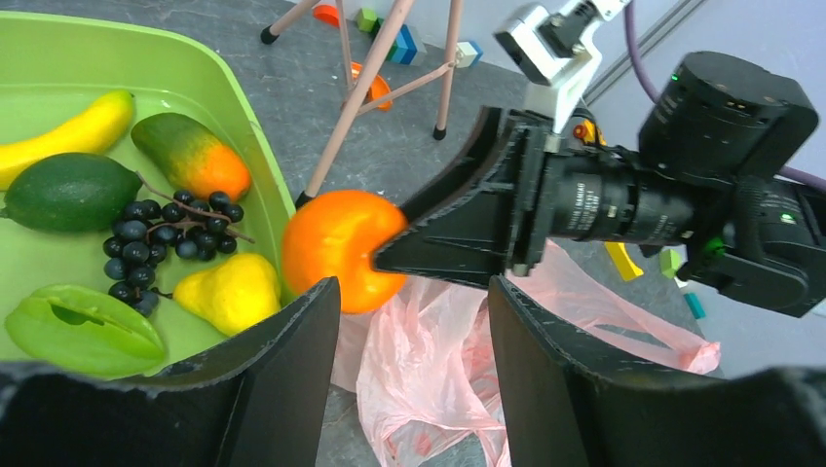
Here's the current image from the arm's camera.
which is closer to the gripper's fingertips, the bag @ (414,365) or the orange fruit @ (348,221)? give the object's name.
Answer: The orange fruit
Please identify whether the green fruit @ (70,194) or the yellow fruit @ (93,130) is farther from the gripper's fingertips.
Answer: The yellow fruit
